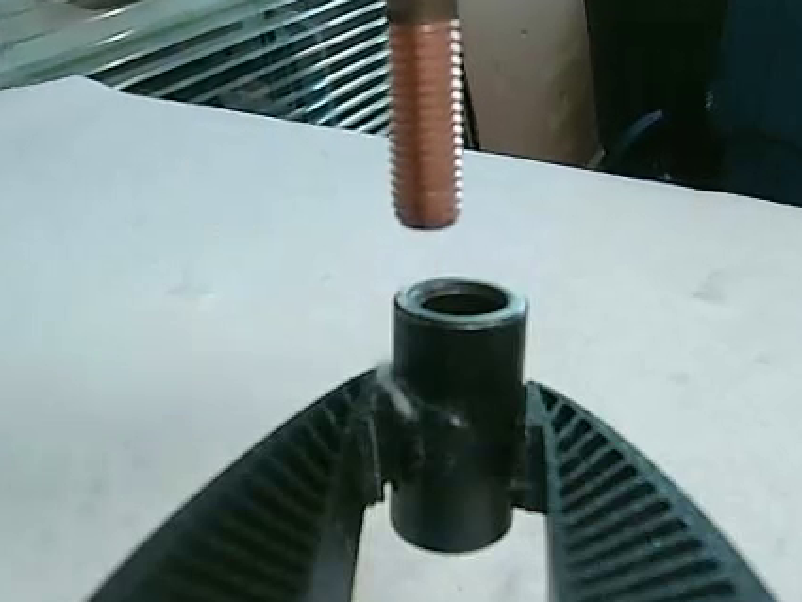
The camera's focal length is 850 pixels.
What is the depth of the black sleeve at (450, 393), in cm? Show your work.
Physical span ≈ 4.3 cm
Edge pixels: (448, 551), (453, 278)
Apparent span = sqrt((453 - 448)^2 + (551 - 278)^2) = 273 px
Distance from the camera = focal length * physical span / apparent span = 850 * 4.3 / 273 = 13.4 cm
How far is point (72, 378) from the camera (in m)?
0.352
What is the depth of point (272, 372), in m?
0.345
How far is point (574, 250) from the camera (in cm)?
41.3
